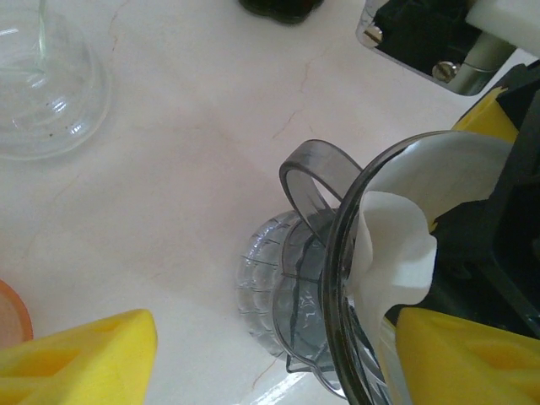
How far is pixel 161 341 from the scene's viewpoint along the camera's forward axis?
0.226 m

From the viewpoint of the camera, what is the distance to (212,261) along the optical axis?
24.6cm

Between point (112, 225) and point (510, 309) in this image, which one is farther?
point (112, 225)

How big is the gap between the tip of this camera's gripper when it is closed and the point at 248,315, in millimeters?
158

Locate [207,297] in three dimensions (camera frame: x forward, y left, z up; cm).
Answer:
(24.0, 4.5, -6.9)

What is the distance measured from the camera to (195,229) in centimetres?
24.8

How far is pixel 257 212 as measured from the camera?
0.864 feet

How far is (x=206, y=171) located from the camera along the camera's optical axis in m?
0.260

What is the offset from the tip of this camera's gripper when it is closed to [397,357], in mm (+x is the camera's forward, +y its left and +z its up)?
(-3, -34, -8)

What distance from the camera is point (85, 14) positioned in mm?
264

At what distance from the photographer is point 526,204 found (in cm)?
8.2

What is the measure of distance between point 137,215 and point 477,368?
226 millimetres

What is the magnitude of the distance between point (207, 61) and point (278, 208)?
0.140 metres

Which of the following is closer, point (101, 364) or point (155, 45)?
point (101, 364)

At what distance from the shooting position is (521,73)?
0.439ft

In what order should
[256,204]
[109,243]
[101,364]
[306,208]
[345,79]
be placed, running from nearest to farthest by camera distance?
[101,364] → [306,208] → [109,243] → [256,204] → [345,79]

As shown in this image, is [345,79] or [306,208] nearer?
[306,208]

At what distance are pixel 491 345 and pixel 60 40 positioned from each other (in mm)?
319

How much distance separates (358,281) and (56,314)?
0.213 meters

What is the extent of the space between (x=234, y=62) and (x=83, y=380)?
27.5 cm

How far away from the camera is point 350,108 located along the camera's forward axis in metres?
0.307

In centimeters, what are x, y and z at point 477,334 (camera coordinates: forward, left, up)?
(7.3, -4.6, -2.9)

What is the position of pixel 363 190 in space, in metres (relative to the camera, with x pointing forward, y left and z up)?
(0.094, -0.026, 0.003)

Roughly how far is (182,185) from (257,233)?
0.223 feet

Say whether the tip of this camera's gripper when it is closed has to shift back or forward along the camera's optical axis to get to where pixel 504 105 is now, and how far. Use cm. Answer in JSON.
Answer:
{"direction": "forward", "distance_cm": 4.1}

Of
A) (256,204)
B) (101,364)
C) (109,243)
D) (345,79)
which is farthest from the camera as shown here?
(345,79)

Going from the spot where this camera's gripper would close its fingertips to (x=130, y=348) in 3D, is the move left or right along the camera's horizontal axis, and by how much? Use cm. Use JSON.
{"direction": "left", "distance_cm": 3.5}
